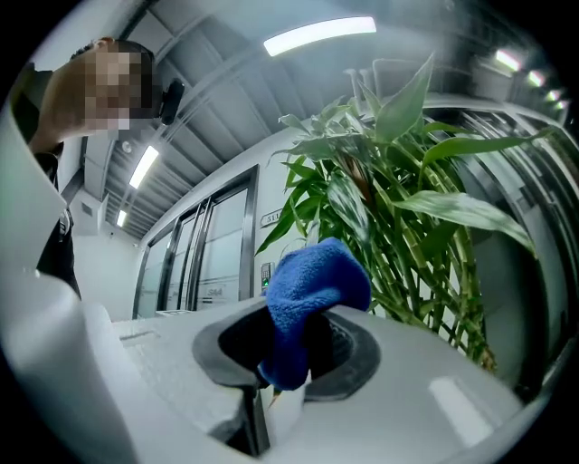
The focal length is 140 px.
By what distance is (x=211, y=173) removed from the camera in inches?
87.60

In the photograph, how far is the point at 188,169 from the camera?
2039 mm

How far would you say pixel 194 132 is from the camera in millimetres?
1530

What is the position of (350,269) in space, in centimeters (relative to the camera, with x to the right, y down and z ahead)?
(4.4, 2.9, 9.3)

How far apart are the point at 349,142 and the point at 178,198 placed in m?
3.562

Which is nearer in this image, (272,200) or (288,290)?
(288,290)

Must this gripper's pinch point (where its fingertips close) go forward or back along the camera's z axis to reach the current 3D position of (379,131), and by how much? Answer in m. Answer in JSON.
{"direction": "forward", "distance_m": 0.098}

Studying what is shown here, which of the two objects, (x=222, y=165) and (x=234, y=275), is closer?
(x=234, y=275)

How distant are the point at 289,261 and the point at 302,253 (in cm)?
1.1

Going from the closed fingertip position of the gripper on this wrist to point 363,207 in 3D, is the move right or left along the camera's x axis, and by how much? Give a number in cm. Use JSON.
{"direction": "right", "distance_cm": 9.8}

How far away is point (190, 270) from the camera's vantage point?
1.224 meters

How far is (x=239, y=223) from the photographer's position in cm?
124.7

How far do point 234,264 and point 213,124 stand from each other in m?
1.978

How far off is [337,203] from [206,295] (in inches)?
52.70

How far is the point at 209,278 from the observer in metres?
1.117

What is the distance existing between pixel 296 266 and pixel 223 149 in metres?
2.500

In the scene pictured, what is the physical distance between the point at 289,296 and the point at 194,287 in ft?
4.987

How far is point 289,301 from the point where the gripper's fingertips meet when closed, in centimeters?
2.6

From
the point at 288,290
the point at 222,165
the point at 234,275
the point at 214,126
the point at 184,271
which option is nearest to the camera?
the point at 288,290

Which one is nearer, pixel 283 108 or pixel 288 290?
pixel 288 290

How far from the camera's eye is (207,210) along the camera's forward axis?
156.9cm

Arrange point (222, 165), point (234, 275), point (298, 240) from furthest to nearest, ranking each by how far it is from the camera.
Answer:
point (222, 165) > point (234, 275) > point (298, 240)

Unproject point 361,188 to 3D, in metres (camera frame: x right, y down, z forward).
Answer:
(0.119, -0.070, 0.210)

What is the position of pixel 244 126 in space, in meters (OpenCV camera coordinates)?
(-0.665, -1.510, 1.642)

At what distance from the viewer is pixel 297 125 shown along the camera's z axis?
322mm

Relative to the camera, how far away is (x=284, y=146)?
4.735 feet

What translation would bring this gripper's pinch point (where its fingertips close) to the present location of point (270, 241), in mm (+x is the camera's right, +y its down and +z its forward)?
(-35, -29, 183)
